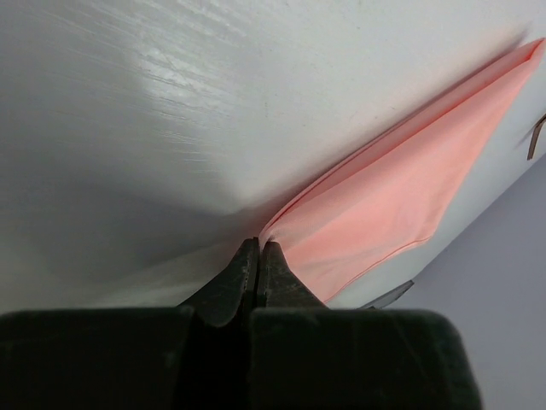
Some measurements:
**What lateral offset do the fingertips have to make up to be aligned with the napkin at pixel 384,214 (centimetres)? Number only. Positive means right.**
8.7

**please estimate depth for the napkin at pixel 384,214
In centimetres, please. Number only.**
24.6

